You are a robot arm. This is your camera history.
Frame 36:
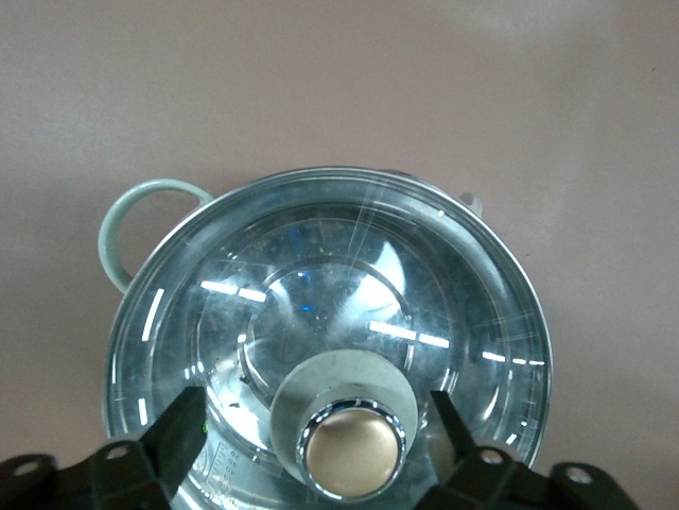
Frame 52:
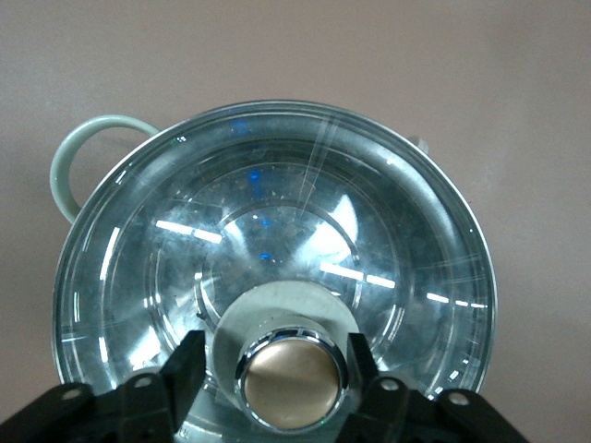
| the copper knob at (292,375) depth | 0.136 metres. |
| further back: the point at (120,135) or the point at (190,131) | The point at (120,135). |
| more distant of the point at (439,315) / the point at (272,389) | The point at (439,315). |
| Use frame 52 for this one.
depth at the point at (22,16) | 0.294 metres. |
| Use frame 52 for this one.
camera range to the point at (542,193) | 0.346 metres. |
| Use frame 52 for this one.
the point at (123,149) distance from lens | 0.311 metres. |
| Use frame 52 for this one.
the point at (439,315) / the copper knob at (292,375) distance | 0.136 metres. |
